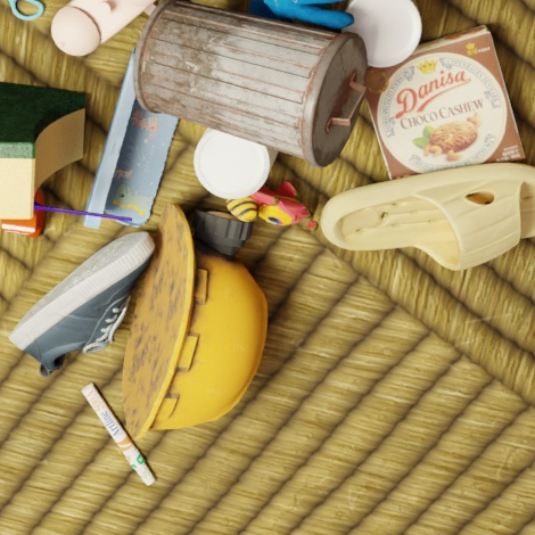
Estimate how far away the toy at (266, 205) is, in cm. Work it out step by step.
Opposite edges: (228, 209), (316, 222)
Actual size parallel to the image plane ≈ 9.8 cm
Size in pixels = √((316 - 228)² + (222 - 209)²) = 89 px
Focal length ≈ 1040 px
Distance from the camera = focal length × actual size / size in pixels = 1040 × 9.8 / 89 = 114.5 cm
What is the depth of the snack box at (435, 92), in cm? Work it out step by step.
Opposite edges: (423, 43), (457, 167)
Actual size parallel to the image plane ≈ 13.7 cm
Size in pixels = √((457 - 423)² + (167 - 43)²) = 129 px
Distance from the camera = focal length × actual size / size in pixels = 1040 × 13.7 / 129 = 110.4 cm
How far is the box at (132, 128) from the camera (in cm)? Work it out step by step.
Opposite edges: (135, 53), (90, 211)
Actual size parallel to the image plane ≈ 18.3 cm
Size in pixels = √((135 - 90)² + (211 - 53)²) = 164 px
Distance from the camera = focal length × actual size / size in pixels = 1040 × 18.3 / 164 = 116.0 cm
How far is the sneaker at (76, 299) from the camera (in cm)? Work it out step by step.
Opposite edges: (21, 350), (152, 237)
Actual size parallel to the image plane ≈ 19.8 cm
Size in pixels = √((152 - 21)² + (350 - 237)²) = 173 px
Distance from the camera = focal length × actual size / size in pixels = 1040 × 19.8 / 173 = 119.0 cm
